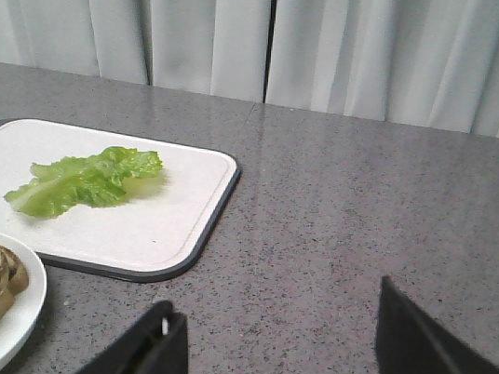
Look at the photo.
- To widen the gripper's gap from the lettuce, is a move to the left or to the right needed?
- Right.
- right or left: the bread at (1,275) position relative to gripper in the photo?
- Left.
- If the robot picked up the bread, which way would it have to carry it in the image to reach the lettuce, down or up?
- Up.
